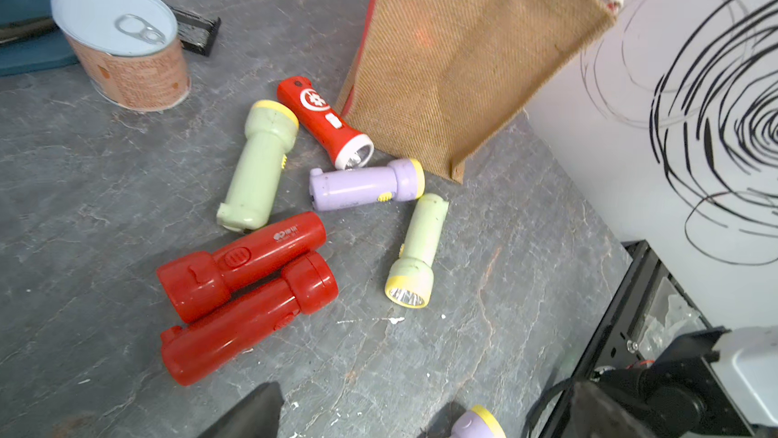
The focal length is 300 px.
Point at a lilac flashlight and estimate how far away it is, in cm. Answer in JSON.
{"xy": [355, 186], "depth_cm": 31.3}
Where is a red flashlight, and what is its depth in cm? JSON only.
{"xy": [201, 279], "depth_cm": 21.8}
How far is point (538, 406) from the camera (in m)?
0.341
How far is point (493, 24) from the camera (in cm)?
27.2
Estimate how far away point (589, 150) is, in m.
0.565
